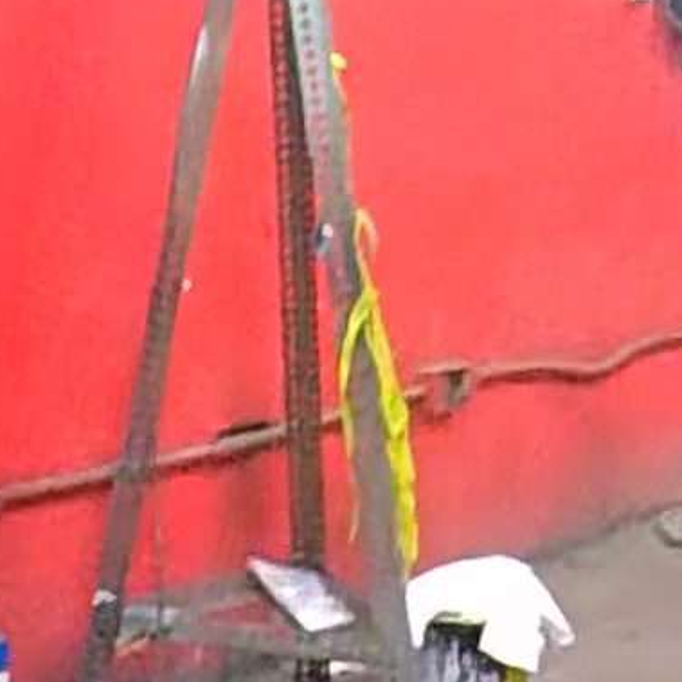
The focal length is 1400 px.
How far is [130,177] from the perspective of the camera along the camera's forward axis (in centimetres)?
191.3

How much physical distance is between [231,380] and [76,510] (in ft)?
1.120

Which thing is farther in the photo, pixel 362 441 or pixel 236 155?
pixel 236 155

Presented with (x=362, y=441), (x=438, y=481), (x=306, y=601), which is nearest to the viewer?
(x=362, y=441)

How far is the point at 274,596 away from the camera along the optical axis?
1.814 m

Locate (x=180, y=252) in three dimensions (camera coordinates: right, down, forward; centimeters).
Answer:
(-22.5, -12.4, 195.6)

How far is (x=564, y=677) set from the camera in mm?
2254

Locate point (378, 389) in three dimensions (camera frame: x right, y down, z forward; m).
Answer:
(0.043, 0.058, 1.662)

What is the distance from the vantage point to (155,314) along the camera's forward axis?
2.012 meters

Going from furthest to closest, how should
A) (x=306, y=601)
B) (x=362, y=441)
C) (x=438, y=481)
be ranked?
(x=438, y=481), (x=306, y=601), (x=362, y=441)

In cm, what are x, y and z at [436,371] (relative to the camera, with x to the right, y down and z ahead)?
(16.1, 5.3, 242.3)

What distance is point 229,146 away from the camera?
1.847 metres

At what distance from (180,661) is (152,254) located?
0.574 m

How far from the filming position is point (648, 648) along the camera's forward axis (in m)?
2.413

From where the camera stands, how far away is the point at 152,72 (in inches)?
72.67

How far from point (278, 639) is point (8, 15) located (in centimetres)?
90.8

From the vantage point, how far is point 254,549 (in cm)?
203.9

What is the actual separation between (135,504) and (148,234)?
1.369 ft

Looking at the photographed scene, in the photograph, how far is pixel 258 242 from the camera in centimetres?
190.0

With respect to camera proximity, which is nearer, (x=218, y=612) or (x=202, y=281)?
(x=218, y=612)

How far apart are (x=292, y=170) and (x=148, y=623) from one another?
0.608m

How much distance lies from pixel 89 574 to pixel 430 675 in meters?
0.449
